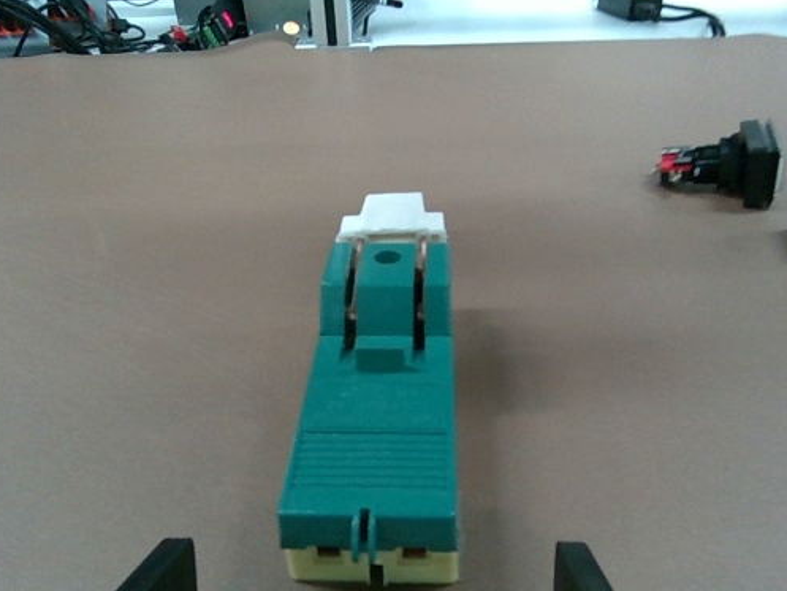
What's the planar correction from the current tool axis to the switch at 374,419 (cm)? Just the number. Positive means right and up.
[0.0, 4.1]
How far away does the switch at 374,419 sit from the point where this was shot (cm)? Just the number.
16.8
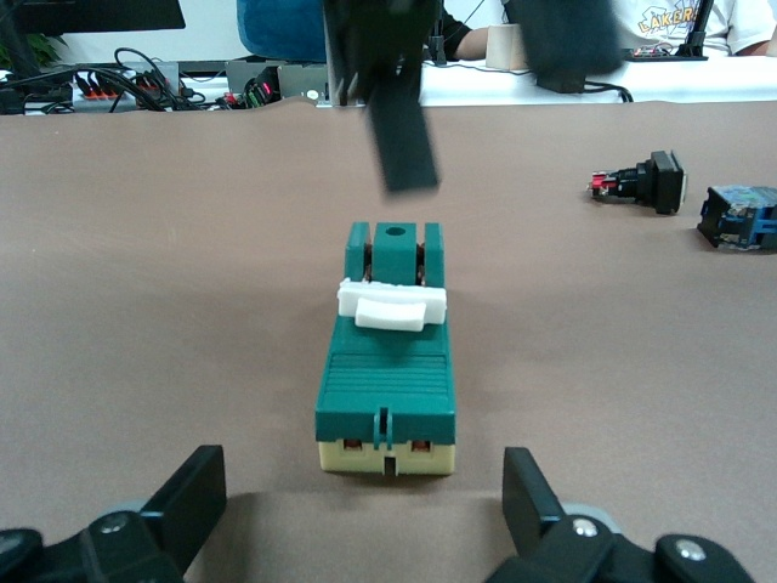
What's the planar correction from the current tool axis to the dark-green oblong load switch at 386,371 (cm)? Just the number. Positive means right and up.
[0.8, 3.8]
How far away does the dark-green oblong load switch at 386,371 sit from the point where this was shot (cm)? Just the number.
15.6
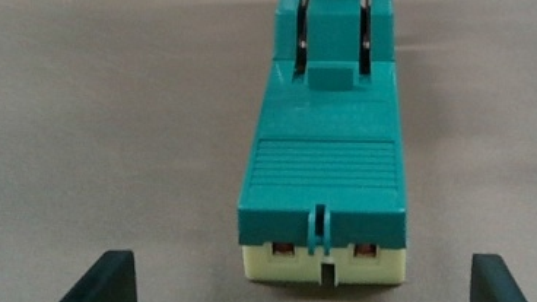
What's the planar correction from the current tool axis to the load switch at 326,140 (cm)? Just the number. Use signs: + is right and up.
[0.7, 4.3]
How far away does the load switch at 326,140 sit from the point where this was shot (cm)? Just the number.
16.3
